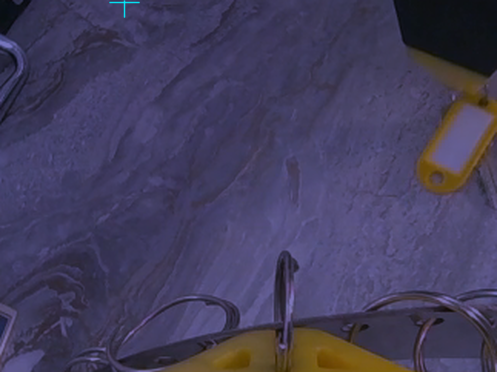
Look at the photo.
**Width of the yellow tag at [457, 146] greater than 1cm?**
Yes

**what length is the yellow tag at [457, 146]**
It measures roughly 4.5cm.

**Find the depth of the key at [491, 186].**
Roughly 24.7cm from the viewpoint.

